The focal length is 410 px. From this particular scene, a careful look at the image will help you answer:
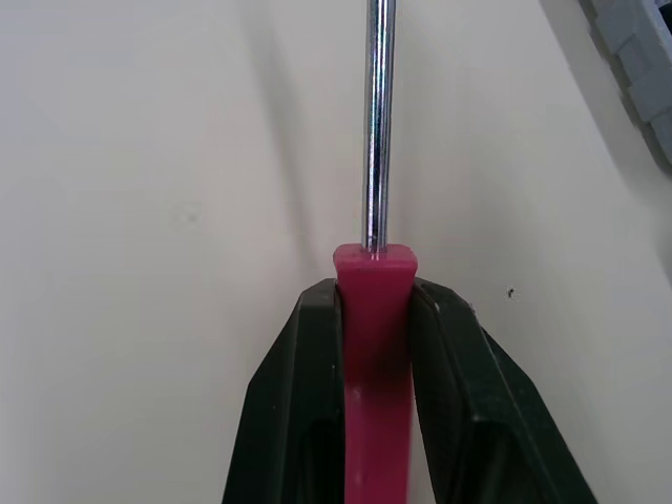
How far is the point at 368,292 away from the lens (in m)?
0.086

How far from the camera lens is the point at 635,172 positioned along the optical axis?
128 millimetres

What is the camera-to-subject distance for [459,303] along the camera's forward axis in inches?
3.01

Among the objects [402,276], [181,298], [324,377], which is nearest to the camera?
[324,377]

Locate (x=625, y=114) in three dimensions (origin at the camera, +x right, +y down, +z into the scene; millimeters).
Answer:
(92, -44, 130)

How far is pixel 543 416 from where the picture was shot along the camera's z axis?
0.060 m

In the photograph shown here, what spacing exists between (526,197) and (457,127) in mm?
31

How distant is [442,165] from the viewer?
0.426ft

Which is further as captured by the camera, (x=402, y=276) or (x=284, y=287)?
(x=284, y=287)

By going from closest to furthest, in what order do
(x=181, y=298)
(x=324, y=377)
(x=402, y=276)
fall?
(x=324, y=377)
(x=402, y=276)
(x=181, y=298)

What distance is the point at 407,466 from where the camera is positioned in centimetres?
9.7

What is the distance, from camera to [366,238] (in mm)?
92

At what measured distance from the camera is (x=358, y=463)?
0.311 ft

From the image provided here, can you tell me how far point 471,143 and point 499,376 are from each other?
0.088 m

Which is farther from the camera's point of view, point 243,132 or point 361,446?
point 243,132

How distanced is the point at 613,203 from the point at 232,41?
132 millimetres

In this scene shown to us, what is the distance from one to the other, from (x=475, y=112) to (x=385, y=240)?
6.6 cm

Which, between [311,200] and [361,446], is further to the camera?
[311,200]

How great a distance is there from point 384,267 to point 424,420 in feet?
0.100

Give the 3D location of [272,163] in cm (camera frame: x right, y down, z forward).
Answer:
(-2.0, -2.8, 13.0)

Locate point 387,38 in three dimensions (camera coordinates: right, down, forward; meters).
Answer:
(0.010, -0.041, 0.079)

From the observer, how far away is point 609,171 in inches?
5.05
